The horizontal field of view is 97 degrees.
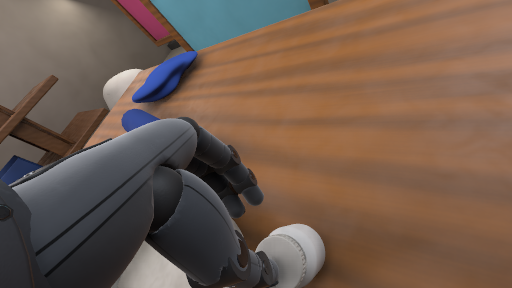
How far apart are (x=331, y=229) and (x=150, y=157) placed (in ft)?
0.59

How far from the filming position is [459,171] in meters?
0.18

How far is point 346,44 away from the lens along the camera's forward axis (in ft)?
1.07

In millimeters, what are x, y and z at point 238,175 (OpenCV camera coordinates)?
(-13, 24, 172)

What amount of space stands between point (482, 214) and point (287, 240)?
0.453 ft

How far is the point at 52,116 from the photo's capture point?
8.334 ft

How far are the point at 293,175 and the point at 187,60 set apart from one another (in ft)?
1.48

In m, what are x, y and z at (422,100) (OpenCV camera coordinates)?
(0.164, -0.043, 0.225)

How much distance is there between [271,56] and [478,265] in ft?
1.25

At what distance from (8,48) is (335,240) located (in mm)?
3429

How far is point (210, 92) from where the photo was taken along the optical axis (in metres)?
0.47

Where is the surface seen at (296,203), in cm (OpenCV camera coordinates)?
(4.2, 6.2, 23.9)

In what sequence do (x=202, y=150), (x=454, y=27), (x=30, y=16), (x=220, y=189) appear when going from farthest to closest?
(x=30, y=16)
(x=454, y=27)
(x=220, y=189)
(x=202, y=150)

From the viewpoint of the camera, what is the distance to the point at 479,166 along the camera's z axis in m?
0.17

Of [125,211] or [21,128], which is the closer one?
[125,211]

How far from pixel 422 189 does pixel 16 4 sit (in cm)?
361.6

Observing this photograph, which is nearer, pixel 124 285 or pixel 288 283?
pixel 288 283

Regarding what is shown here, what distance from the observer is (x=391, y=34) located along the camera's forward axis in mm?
292

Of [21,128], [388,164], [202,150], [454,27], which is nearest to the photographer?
[202,150]

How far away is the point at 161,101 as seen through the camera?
59.0cm

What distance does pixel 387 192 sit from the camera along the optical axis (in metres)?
0.20

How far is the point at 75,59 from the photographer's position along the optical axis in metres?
2.68

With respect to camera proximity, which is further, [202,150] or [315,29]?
[315,29]
